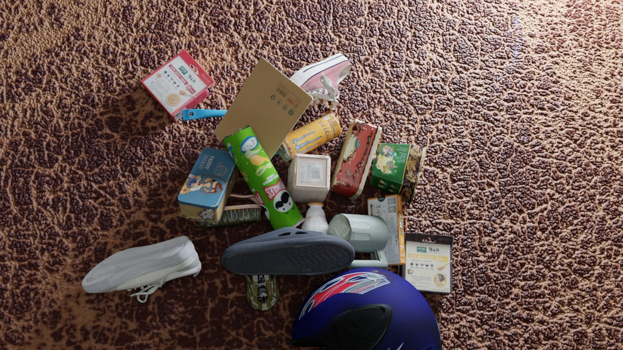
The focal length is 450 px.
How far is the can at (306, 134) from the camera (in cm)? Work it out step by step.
Edges: (278, 152), (339, 122)
Real span parallel to the image plane ≈ 15.4 cm
Span in the image = √((339 - 278)² + (152 - 122)²) = 68 px
Distance from the camera = focal length · real span / span in the image = 450 · 15.4 / 68 = 101.9 cm
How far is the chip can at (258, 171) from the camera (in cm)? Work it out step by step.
Edges: (236, 132), (290, 226)
Real span parallel to the image plane ≈ 23.1 cm
Span in the image = √((290 - 236)² + (226 - 132)²) = 108 px
Distance from the camera = focal length · real span / span in the image = 450 · 23.1 / 108 = 96.2 cm
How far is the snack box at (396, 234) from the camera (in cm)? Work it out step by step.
Edges: (384, 196), (390, 265)
Real span parallel to the image plane ≈ 15.4 cm
Span in the image = √((390 - 384)² + (265 - 196)²) = 69 px
Distance from the camera = focal length · real span / span in the image = 450 · 15.4 / 69 = 100.4 cm
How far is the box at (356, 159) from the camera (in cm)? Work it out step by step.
Edges: (367, 123), (343, 195)
Real span parallel to the image plane ≈ 17.3 cm
Span in the image = √((367 - 343)² + (195 - 123)²) = 76 px
Distance from the camera = focal length · real span / span in the image = 450 · 17.3 / 76 = 102.4 cm
